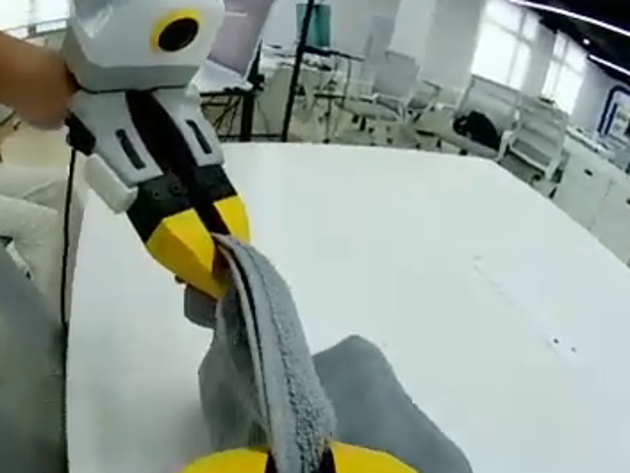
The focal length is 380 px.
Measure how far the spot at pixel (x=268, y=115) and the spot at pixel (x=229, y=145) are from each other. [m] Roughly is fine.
2.26 m
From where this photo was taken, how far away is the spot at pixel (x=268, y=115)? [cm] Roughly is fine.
293 cm
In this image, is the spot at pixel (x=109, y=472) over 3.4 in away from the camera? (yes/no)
yes
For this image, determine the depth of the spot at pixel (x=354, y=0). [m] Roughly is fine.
4.32 m
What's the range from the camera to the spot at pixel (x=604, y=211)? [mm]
2094 mm
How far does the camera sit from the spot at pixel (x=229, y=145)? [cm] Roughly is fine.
82 cm
